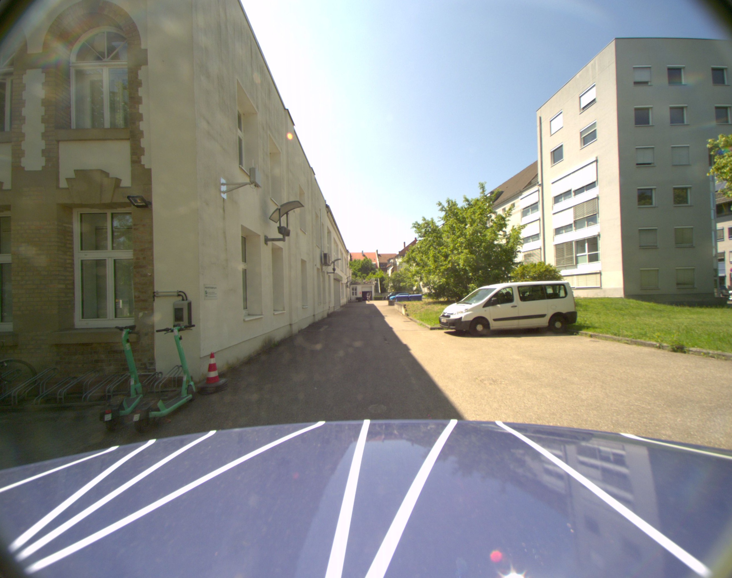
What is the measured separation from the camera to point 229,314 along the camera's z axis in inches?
218

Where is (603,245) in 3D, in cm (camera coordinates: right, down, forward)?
(1895, -371, 2068)

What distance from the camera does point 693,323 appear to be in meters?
10.5

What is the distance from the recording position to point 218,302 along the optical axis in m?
5.14

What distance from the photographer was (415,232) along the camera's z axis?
20.9 metres

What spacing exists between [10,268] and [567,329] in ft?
47.5

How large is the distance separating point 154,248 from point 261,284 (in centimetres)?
297

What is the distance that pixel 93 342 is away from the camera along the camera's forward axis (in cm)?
445

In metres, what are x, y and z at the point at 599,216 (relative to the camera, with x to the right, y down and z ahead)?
(18.82, -6.08, 20.80)

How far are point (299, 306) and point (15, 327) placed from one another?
7.48 metres

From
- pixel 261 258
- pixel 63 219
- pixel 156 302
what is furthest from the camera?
pixel 261 258

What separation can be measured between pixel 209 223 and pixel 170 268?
107 centimetres

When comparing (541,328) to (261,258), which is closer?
(261,258)

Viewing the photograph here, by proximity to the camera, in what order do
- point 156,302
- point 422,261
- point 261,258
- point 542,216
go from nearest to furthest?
1. point 156,302
2. point 261,258
3. point 422,261
4. point 542,216

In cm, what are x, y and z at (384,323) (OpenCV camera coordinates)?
(94, 178, 1424)

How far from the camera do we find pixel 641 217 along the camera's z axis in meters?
19.2

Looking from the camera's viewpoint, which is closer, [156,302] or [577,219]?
[156,302]

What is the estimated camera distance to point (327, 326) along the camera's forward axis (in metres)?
13.5

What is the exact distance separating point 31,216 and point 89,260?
1060 millimetres

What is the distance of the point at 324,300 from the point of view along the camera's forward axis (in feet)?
61.9

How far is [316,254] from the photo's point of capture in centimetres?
1490

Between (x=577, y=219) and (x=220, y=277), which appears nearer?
(x=220, y=277)

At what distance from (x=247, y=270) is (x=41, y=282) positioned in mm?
3566
